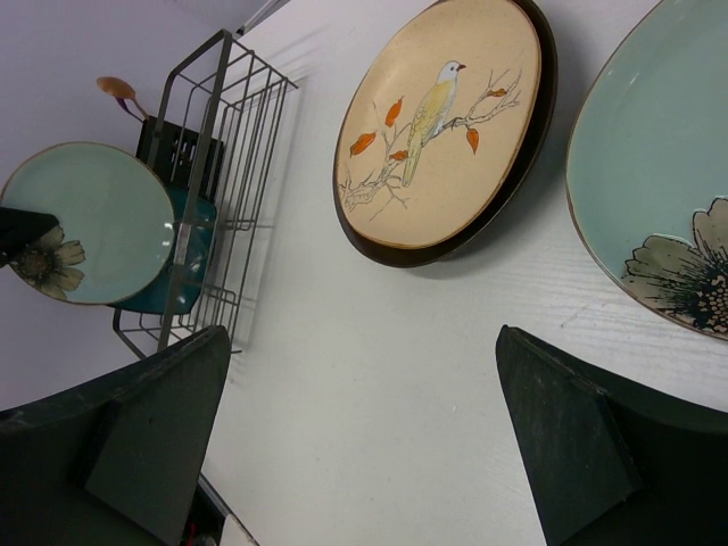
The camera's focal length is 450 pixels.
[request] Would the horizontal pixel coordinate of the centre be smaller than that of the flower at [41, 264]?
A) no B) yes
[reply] A)
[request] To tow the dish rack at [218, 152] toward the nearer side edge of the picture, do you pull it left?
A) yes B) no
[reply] A)
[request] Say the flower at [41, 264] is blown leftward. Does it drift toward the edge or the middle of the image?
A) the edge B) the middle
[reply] A)
